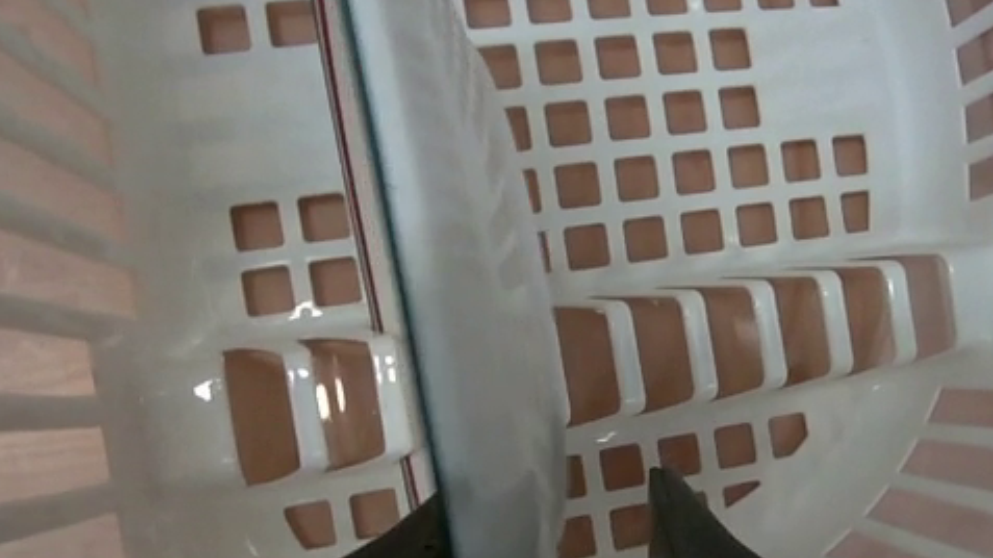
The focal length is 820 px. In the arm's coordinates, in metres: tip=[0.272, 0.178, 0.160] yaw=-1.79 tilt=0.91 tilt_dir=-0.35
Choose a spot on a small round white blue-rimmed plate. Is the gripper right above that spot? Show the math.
Small round white blue-rimmed plate: pixel (423, 130)
Where the gripper would land: (521, 450)
Offset right in the image ≈ -0.023 m
Offset up in the image ≈ 0.044 m
Image right, in the arm's axes = (cos(yaw), sin(yaw)) = (cos(-1.79), sin(-1.79)) = (-0.217, -0.976)
Image up, in the arm's axes = (-sin(yaw), cos(yaw)) = (0.976, -0.217)
Move = offset right × image right + offset up × image up = -0.023 × (-0.217, -0.976) + 0.044 × (0.976, -0.217) = (0.048, 0.013) m
Target = tip + move = (0.272, 0.178) + (0.048, 0.013) = (0.320, 0.191) m
Length of the move = √(0.048² + 0.013²) = 0.050 m
Lined up (within 0.02 m)? 0.050 ≥ 0.02, so no
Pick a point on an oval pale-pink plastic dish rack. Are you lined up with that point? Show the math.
Oval pale-pink plastic dish rack: pixel (881, 161)
Where the gripper would land: (521, 450)
Offset right in the image ≈ 0.137 m
Offset up in the image ≈ 0.110 m
Image right, in the arm's axes = (cos(yaw), sin(yaw)) = (cos(-1.79), sin(-1.79)) = (-0.217, -0.976)
Image up, in the arm's axes = (-sin(yaw), cos(yaw)) = (0.976, -0.217)
Move = offset right × image right + offset up × image up = 0.137 × (-0.217, -0.976) + 0.110 × (0.976, -0.217) = (0.078, -0.158) m
Target = tip + move = (0.272, 0.178) + (0.078, -0.158) = (0.350, 0.020) m
Length of the move = √(0.078² + (-0.158)²) = 0.176 m
Lined up (within 0.02 m)? 0.176 ≥ 0.02, so no
